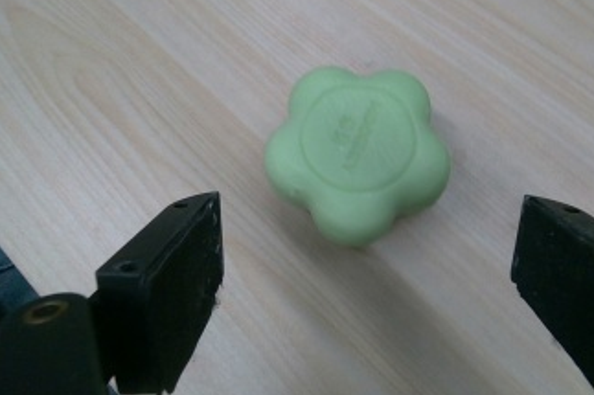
<question>How much is the width of the green flower-shaped soap, in metres? Number only.</question>
<answer>0.061</answer>
